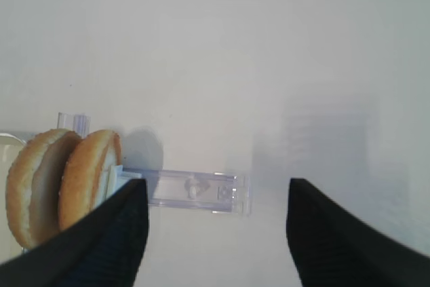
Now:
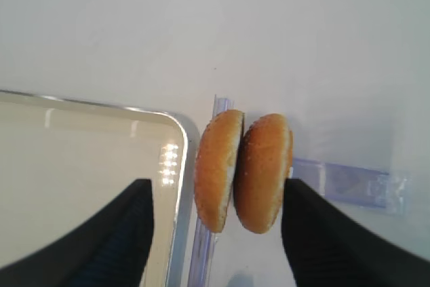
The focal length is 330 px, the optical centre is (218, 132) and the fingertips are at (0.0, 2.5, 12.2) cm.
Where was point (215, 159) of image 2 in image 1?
[11, 182]
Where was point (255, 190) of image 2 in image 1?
[63, 209]
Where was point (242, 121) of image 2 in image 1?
[59, 140]
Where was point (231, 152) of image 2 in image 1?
[28, 174]
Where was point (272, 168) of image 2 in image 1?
[77, 186]
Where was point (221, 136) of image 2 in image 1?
[23, 159]
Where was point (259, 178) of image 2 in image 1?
[66, 196]
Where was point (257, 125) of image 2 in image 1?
[80, 142]
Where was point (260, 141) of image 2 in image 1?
[72, 159]
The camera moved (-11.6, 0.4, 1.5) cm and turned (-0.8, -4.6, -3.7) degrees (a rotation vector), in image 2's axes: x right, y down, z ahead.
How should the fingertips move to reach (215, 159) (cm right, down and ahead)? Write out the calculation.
In image 1: (11, 182)
Lens distortion: small
Without the rotation = (11, 182) rotated by (0.8, 4.6, 3.7) degrees = (44, 163)
Disparity in x = 44 - 215 = -171 px
Pixels from centre = 44 - 218 = -174 px
Depth = (focal length * move right - pixels from centre * move ahead) / disparity = (330 * (-11.6) - (-174) * 1.5) / (-171) = (-3828 - (-261)) / (-171) = -3567 / (-171) = 20.9 cm
Right of the camera = (x - centre x) * depth / focal length = (215 - 218) * 20.9 / 330 = -0.2 cm
Down from the camera = (y - centre y) * depth / focal length = (159 - 132) * 20.9 / 330 = 1.7 cm
From the fingertips = (right, down, depth) - fingertips = (-0.2, 1.7, 20.9) - (0.0, 2.5, 12.2) = (-0.2, -0.8, 8.7) cm
Between the fingers? no
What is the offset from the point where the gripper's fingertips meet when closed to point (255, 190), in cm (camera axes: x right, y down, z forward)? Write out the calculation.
In image 1: (63, 209)
Lens distortion: small
Without the rotation = (63, 209) rotated by (0.8, 4.6, 3.7) degrees = (90, 193)
Disparity in x = 90 - 255 = -165 px
Pixels from centre = 90 - 218 = -128 px
Depth = (focal length * move right - pixels from centre * move ahead) / disparity = (330 * (-11.6) - (-128) * 1.5) / (-165) = (-3828 - (-192)) / (-165) = -3636 / (-165) = 22.0 cm
Right of the camera = (x - centre x) * depth / focal length = (255 - 218) * 22.0 / 330 = 2.5 cm
Down from the camera = (y - centre y) * depth / focal length = (190 - 132) * 22.0 / 330 = 3.9 cm
From the fingertips = (right, down, depth) - fingertips = (2.5, 3.9, 22.0) - (0.0, 2.5, 12.2) = (2.5, 1.4, 9.8) cm
Between the fingers? no
